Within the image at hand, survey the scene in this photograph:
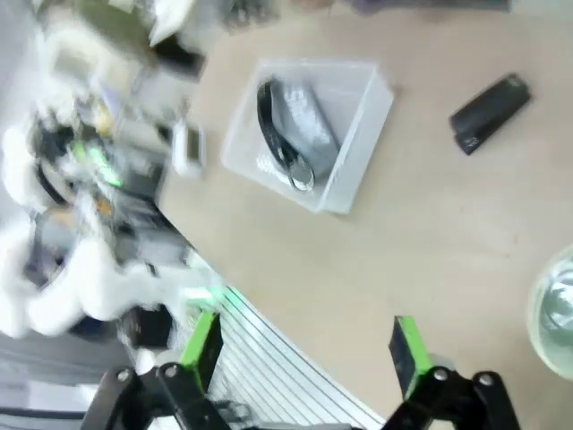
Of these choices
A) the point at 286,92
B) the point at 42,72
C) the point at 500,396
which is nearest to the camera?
the point at 500,396

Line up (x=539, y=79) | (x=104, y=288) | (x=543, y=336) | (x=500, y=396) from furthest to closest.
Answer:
(x=104, y=288) → (x=539, y=79) → (x=543, y=336) → (x=500, y=396)

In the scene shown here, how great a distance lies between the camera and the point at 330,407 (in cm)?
58.8

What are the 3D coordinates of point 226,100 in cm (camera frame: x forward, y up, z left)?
(79.7, 31.7, 15.8)

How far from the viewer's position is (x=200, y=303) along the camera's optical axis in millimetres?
921

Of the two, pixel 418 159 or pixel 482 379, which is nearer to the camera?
pixel 482 379

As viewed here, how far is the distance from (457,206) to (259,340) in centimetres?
60.0

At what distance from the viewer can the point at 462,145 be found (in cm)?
35.0

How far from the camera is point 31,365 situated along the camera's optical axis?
5.858ft

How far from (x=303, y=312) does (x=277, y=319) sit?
6.2 cm

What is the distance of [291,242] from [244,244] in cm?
13.1

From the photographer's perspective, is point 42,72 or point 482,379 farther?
point 42,72

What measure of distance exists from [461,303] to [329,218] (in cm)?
23.8

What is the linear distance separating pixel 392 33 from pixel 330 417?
738 millimetres

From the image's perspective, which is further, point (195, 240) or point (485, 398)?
point (195, 240)

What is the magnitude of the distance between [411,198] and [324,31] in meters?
0.40

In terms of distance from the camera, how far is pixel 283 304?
0.54 m

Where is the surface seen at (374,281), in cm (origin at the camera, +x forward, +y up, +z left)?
(42.2, -8.1, -11.9)

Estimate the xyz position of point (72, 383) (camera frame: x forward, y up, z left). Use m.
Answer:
(2.004, -1.337, 1.776)

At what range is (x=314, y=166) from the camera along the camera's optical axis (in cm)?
45.0

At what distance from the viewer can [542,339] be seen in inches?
9.89

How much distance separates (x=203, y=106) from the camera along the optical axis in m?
0.89

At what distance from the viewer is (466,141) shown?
339mm
